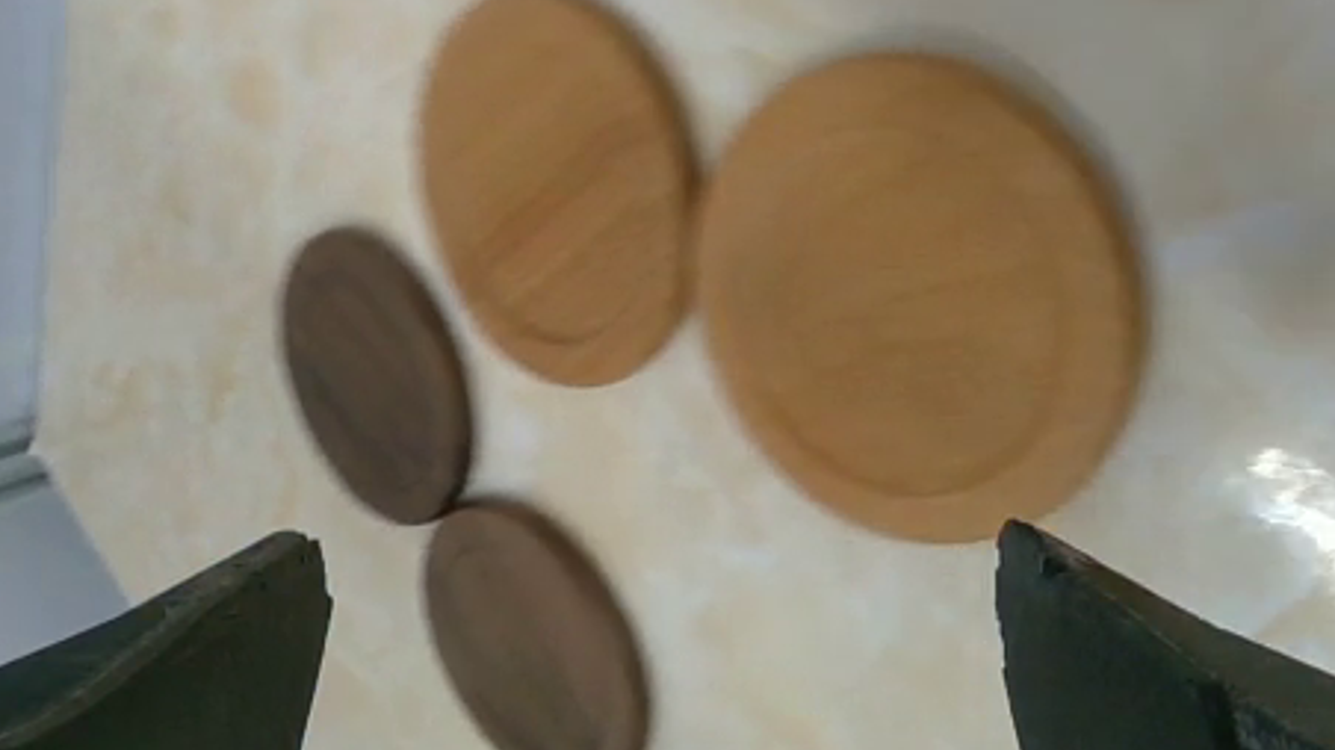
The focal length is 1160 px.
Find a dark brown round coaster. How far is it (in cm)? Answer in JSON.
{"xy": [373, 361], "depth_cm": 33.7}
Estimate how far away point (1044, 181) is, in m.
0.184
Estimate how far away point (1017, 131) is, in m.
0.184
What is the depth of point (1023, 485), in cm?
20.4
